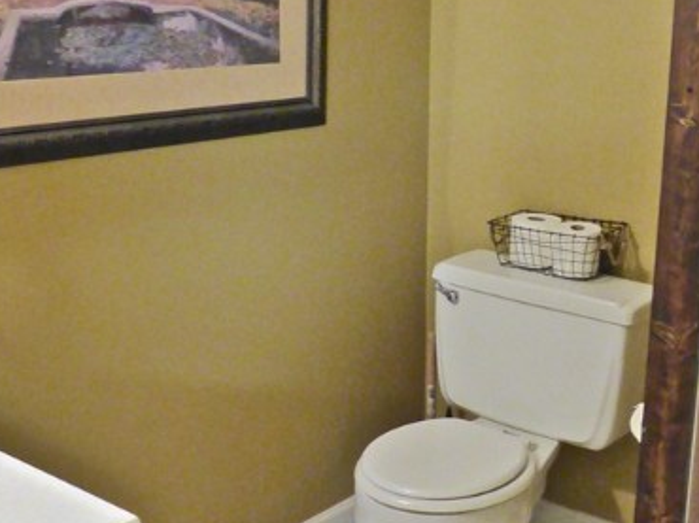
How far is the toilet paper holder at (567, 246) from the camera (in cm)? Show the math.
Opposite edges: (489, 236), (626, 253)
Actual span ≈ 33.2 cm
Span in pixels = √((626 − 489)² + (253 − 236)²) = 138 px
Focal length ≈ 1050 px
Distance from the camera = focal length × actual span / span in pixels = 1050 × 33.2 / 138 = 252.6 cm
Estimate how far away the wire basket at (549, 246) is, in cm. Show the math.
Opposite edges: (489, 236), (626, 253)
Actual span ≈ 33.2 cm
Span in pixels = √((626 − 489)² + (253 − 236)²) = 138 px
Distance from the camera = focal length × actual span / span in pixels = 1050 × 33.2 / 138 = 252.6 cm
